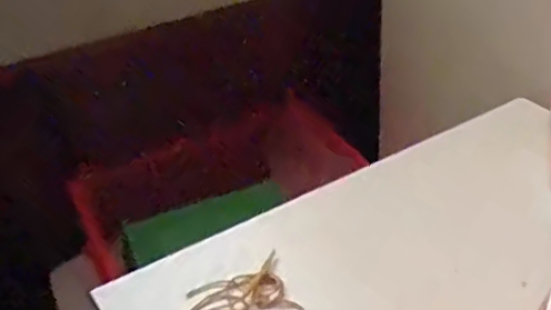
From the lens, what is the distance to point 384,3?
1.105 meters

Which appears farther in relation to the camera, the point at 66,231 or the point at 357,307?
the point at 66,231

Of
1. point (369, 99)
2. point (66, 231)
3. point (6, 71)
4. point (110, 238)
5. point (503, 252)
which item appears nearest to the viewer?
point (503, 252)

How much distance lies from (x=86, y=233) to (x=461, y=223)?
0.562 meters

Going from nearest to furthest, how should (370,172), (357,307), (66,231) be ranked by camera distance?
(357,307)
(370,172)
(66,231)

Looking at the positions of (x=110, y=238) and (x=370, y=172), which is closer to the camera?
(x=370, y=172)

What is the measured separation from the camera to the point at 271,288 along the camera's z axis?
55.7cm

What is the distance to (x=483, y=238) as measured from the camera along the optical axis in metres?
0.601

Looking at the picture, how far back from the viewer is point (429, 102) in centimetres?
119.7

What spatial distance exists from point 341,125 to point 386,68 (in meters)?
0.174

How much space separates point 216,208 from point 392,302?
626mm

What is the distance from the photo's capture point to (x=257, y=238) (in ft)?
1.974

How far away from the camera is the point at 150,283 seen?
0.558 meters

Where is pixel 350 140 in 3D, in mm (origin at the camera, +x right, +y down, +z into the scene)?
(153, -29, 1296)

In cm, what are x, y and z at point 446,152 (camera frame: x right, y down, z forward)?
(19.8, -0.3, 73.6)

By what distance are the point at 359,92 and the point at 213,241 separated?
0.733m

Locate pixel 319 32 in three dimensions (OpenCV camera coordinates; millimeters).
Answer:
(83, -229, 1202)

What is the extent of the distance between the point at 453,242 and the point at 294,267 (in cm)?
15.0

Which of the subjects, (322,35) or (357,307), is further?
(322,35)

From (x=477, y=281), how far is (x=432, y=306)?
0.053 meters

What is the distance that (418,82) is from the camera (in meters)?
1.183

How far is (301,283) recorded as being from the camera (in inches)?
21.94

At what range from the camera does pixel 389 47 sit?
1135 millimetres
